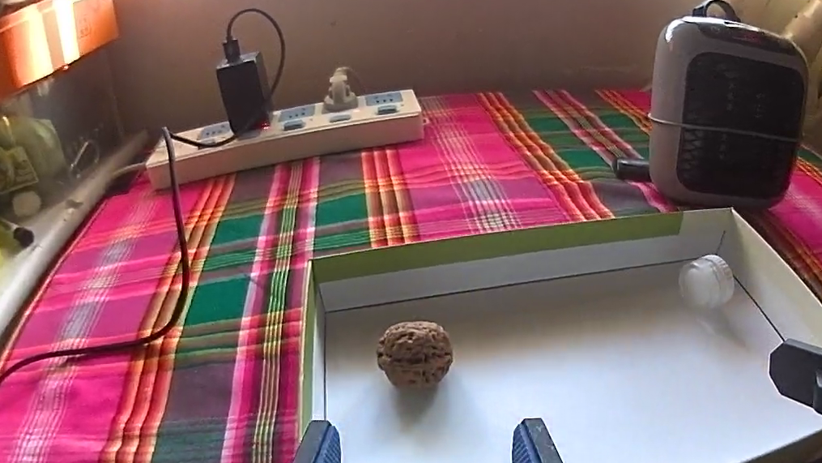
Q1. Could you tell me the width of the walnut?
Options: 3 cm | 2 cm
A1. 3 cm

Q2. What distance is the power strip from the camera at?
Options: 74 cm | 40 cm
A2. 40 cm

Q3. Is the walnut or the white tray at column 570, row 327 the nearer one?
Options: the walnut | the white tray
A3. the walnut

